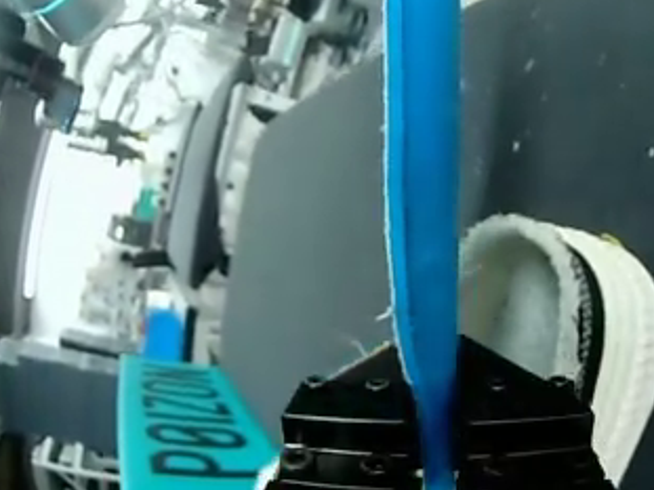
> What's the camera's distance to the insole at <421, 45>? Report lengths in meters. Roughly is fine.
0.06 meters
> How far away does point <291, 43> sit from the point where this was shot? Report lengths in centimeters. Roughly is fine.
302 centimeters
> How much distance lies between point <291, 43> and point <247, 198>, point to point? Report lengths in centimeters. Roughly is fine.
273 centimeters
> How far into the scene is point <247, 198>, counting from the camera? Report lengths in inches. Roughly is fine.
27 inches
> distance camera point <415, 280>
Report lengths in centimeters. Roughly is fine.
7 centimeters
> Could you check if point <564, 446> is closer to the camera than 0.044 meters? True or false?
false
